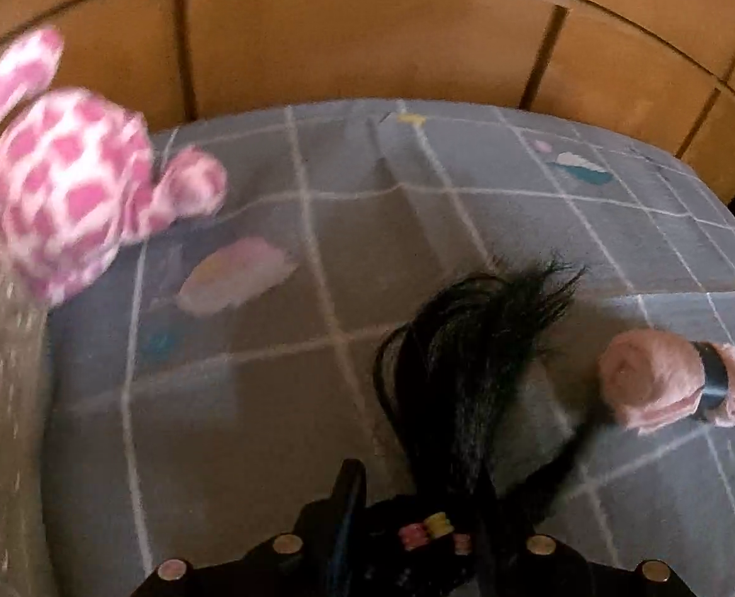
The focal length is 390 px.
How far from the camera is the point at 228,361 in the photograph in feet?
0.554

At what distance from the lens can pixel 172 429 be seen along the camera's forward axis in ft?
0.478

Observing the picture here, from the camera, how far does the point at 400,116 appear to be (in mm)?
330

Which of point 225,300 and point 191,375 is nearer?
point 191,375

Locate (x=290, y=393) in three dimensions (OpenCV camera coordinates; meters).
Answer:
(-0.034, 0.040, 0.162)

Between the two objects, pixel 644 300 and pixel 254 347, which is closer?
pixel 254 347

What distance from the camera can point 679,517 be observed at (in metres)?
0.127

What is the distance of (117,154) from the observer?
148 millimetres

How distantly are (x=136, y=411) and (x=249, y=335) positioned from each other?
65 millimetres

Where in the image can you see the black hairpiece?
[466,358]

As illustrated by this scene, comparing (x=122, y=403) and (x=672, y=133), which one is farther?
(x=672, y=133)

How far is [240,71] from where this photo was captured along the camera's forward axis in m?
0.318

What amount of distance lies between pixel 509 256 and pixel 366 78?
26.1cm

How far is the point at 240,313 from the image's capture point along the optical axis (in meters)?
0.186

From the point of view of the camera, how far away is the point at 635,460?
14.8cm

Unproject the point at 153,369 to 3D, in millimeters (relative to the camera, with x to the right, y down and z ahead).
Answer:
(-103, 29, 162)

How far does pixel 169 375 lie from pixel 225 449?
47mm

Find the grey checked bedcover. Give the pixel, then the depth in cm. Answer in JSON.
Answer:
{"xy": [288, 370], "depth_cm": 16.8}

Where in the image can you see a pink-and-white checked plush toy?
(62, 187)

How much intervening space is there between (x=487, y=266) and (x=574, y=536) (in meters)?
0.154
